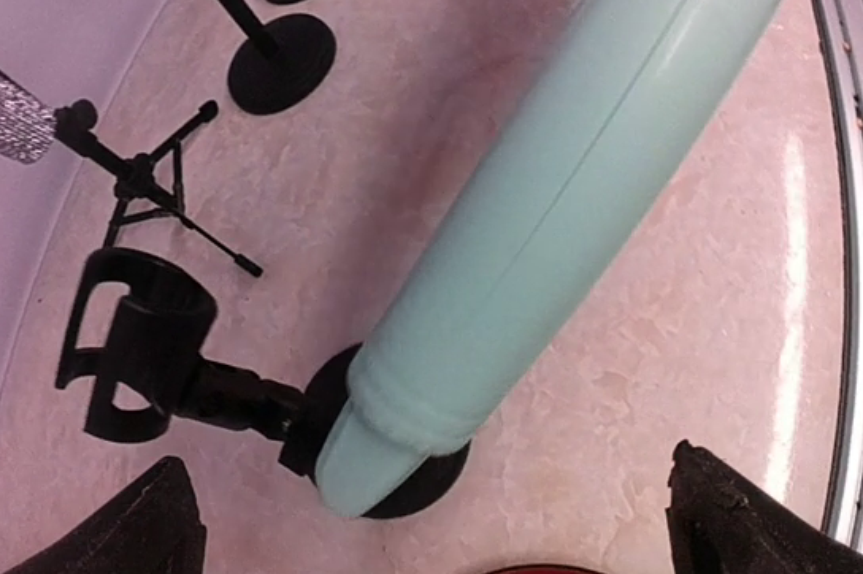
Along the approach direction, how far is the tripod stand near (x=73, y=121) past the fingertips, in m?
Roughly 0.253 metres.
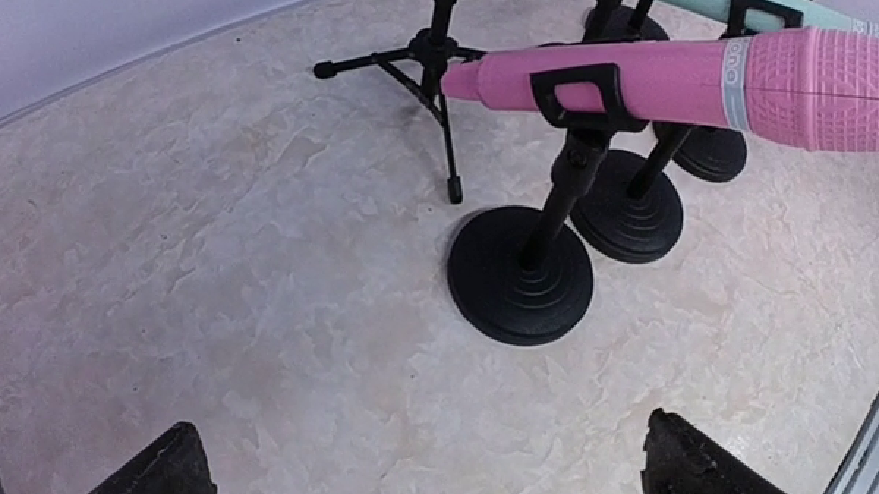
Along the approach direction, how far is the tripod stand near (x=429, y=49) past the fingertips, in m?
Roughly 0.356 metres.
